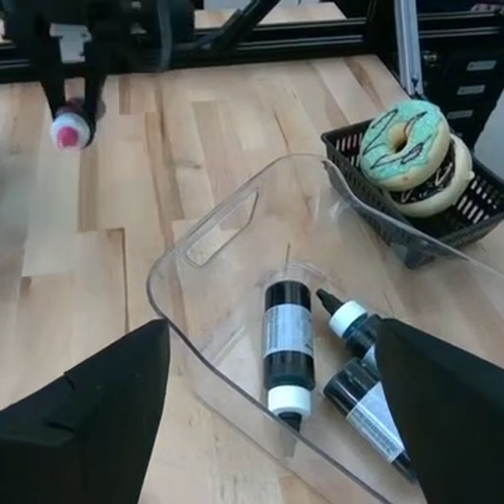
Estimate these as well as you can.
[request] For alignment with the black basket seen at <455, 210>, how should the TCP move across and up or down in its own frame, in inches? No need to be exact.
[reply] Right: 8 in, down: 2 in.
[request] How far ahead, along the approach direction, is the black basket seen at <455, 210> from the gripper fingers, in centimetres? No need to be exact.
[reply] Around 32 cm.
